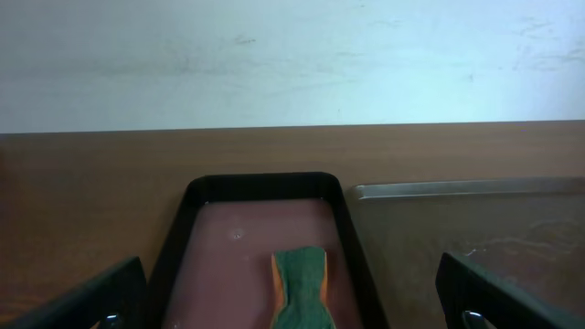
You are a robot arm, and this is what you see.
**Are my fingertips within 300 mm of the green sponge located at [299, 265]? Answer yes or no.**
yes

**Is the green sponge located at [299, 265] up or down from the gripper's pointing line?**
down

